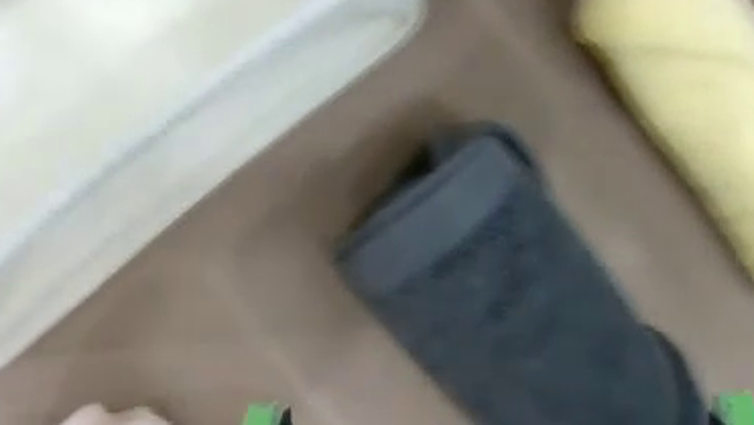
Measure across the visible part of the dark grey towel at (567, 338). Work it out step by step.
Physical size ≈ 8.1 cm
Endpoints: (473, 420), (619, 293)
Size in pixels = √((619 − 473)² + (420 − 293)²) = 194 px
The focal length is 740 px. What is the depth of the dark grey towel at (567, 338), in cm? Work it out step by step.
Depth = focal length × physical size ÷ size in pixels = 740 × 8.1 ÷ 194 = 30.9 cm
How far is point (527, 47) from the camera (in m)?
0.381
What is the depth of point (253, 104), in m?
0.274
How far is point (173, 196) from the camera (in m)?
0.296
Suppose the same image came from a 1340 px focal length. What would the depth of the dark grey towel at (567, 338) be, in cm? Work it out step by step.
Depth = focal length × physical size ÷ size in pixels = 1340 × 8.1 ÷ 194 = 55.9 cm
